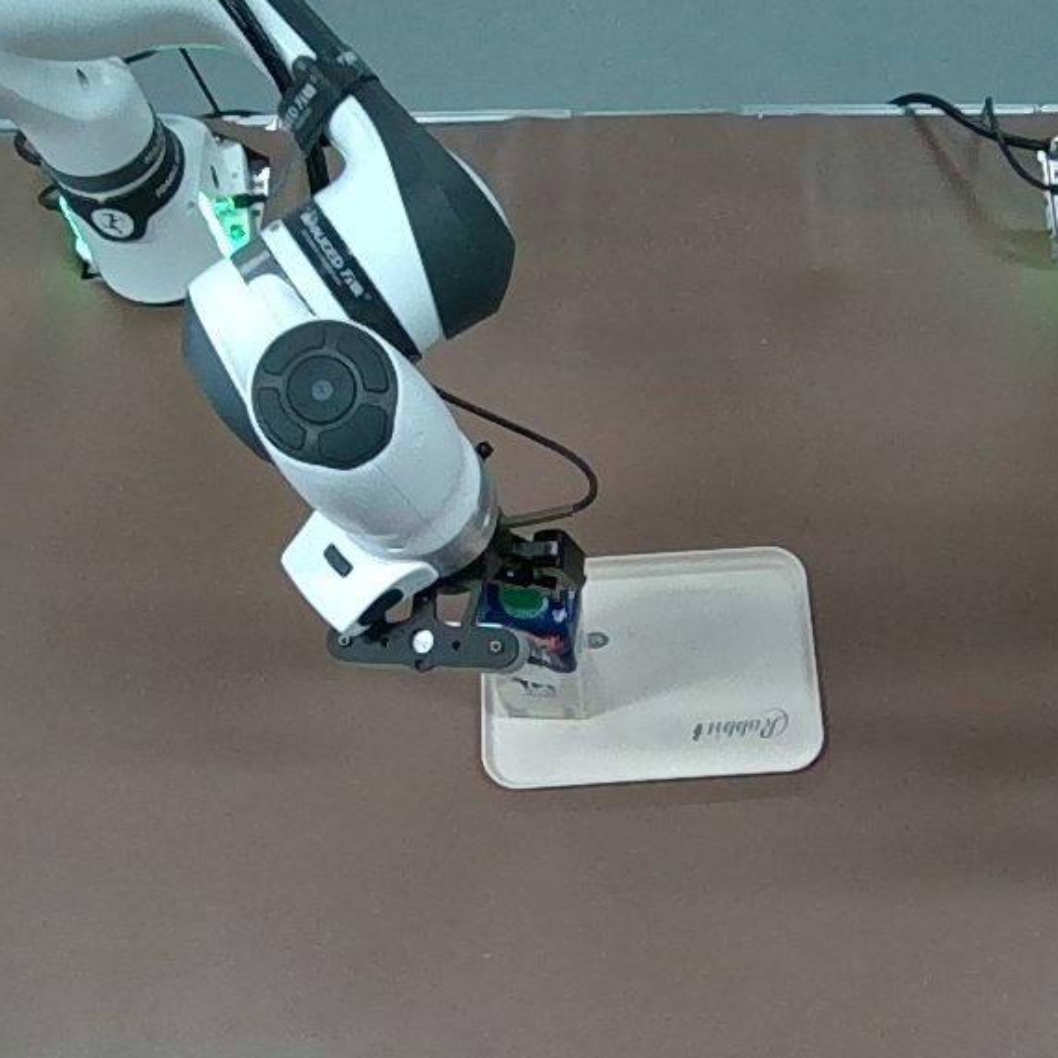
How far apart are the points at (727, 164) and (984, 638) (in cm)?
59.0
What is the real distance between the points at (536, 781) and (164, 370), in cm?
59.4
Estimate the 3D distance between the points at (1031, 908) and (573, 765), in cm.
41.4
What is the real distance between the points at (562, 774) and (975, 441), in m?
0.524
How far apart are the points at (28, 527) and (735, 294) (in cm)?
74.0
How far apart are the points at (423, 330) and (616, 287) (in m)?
0.673
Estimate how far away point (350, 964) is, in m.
1.047
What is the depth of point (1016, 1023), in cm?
101.3
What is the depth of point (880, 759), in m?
1.096
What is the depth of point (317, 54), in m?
0.604
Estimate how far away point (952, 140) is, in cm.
134.2
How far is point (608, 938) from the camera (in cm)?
104.8
